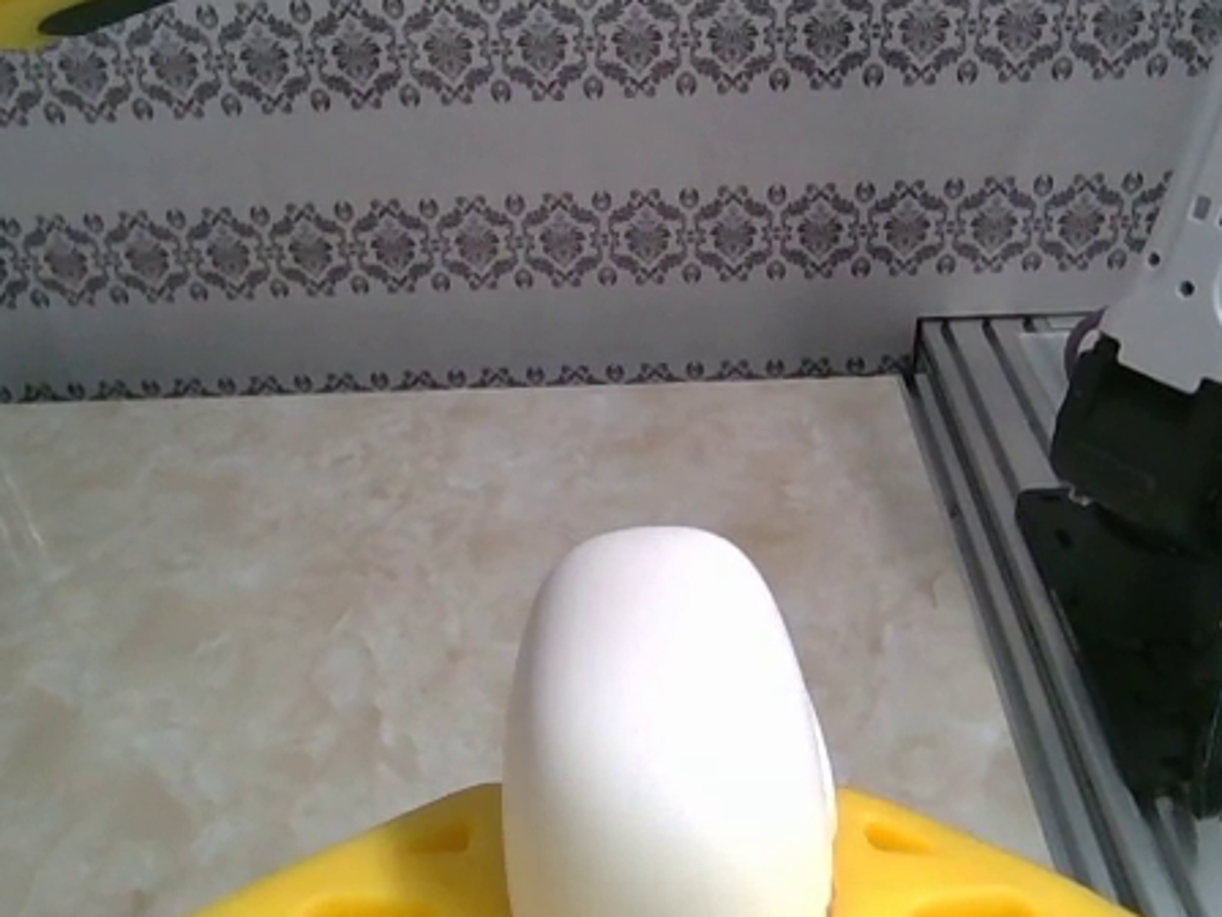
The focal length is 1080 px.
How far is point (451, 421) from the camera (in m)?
0.697
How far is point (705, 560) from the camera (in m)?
0.074
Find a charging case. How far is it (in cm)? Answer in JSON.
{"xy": [669, 779], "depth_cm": 6.1}
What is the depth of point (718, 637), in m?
0.067
